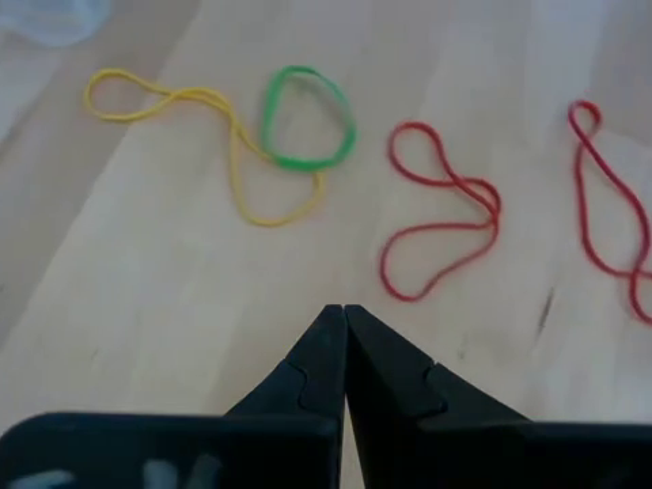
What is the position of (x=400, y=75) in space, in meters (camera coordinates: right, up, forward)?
(0.042, 0.098, 0.260)

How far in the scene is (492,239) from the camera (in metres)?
0.24

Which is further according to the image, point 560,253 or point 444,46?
point 444,46

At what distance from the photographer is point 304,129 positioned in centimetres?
23.9

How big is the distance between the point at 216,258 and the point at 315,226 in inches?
2.07

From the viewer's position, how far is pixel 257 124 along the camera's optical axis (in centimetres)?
23.4

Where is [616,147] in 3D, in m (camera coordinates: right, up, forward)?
(0.171, 0.058, 0.275)

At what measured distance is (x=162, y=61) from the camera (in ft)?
0.77

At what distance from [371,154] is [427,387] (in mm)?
190

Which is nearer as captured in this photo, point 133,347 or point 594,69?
point 133,347

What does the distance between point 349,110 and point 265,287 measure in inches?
4.34

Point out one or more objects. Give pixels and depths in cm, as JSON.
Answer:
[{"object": "counter", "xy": [55, 313], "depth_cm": 19.0}]

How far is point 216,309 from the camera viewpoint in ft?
0.67

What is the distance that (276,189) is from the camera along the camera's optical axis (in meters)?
0.23

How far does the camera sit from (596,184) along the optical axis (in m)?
0.27

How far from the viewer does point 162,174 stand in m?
0.22

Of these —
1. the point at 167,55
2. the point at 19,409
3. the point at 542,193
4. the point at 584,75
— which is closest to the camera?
the point at 19,409

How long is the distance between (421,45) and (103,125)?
0.19 m
